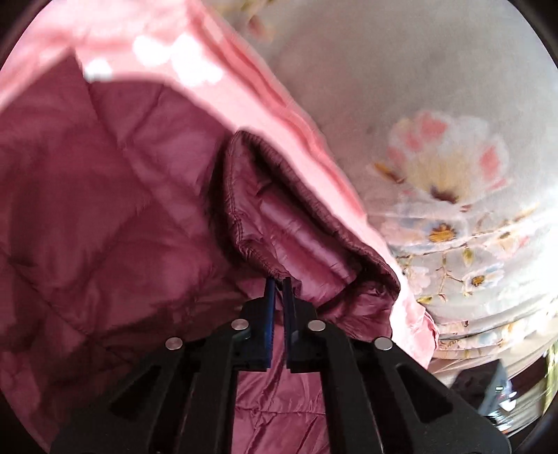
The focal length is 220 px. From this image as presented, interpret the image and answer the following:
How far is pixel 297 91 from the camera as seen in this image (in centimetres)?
23.7

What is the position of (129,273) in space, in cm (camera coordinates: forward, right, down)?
(8.8, -7.7, 2.5)

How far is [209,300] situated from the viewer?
4.97 inches

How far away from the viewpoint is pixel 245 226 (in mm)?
146

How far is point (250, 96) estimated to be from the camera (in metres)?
0.231

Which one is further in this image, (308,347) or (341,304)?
(341,304)

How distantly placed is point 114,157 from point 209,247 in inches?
3.39

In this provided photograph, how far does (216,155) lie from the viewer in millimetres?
147

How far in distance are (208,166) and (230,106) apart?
106 mm

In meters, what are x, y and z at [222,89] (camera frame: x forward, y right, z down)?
(0.198, -0.064, -0.152)

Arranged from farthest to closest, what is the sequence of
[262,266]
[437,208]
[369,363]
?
[437,208], [262,266], [369,363]

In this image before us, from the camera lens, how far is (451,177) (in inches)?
8.77

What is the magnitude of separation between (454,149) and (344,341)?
0.272 metres

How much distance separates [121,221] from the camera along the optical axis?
0.093 meters

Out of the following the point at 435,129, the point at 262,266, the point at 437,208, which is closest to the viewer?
the point at 262,266

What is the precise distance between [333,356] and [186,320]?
8.7 cm

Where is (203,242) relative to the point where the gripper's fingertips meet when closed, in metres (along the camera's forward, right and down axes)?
(0.003, -0.049, -0.024)

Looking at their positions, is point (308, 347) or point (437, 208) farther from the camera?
point (437, 208)

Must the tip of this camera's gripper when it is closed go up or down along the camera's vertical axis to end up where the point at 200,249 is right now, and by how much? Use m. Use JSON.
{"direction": "up", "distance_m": 0.020}

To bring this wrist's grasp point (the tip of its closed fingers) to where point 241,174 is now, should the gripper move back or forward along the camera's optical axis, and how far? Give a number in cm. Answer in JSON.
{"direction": "forward", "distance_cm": 2.2}

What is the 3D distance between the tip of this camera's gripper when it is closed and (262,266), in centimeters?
1.8

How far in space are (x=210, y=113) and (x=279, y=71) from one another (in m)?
0.145

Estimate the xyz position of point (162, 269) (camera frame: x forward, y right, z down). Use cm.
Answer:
(10.3, -6.4, 2.4)

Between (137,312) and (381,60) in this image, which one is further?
(381,60)

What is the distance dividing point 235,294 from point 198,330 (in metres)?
0.037

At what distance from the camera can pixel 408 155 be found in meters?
0.234

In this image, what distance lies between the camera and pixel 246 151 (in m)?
0.157
